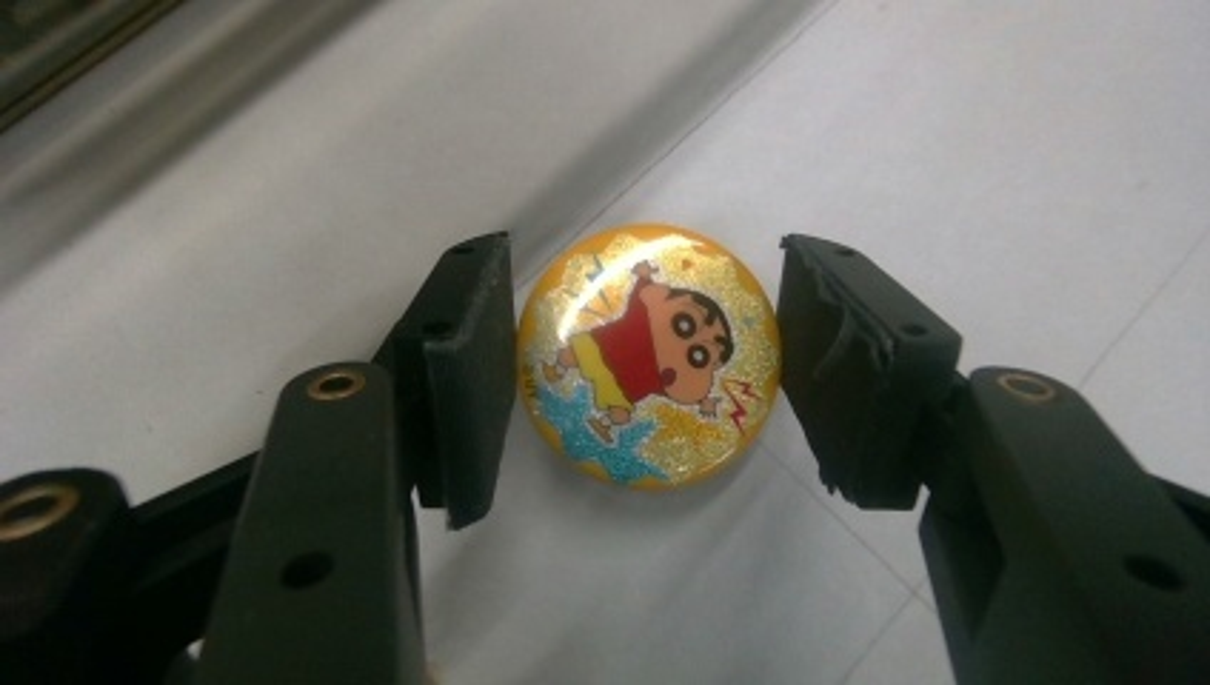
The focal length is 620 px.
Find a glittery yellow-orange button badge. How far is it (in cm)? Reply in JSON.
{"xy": [649, 346], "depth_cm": 9.2}
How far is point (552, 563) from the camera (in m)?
0.112
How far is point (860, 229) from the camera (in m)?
0.128
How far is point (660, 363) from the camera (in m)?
0.092
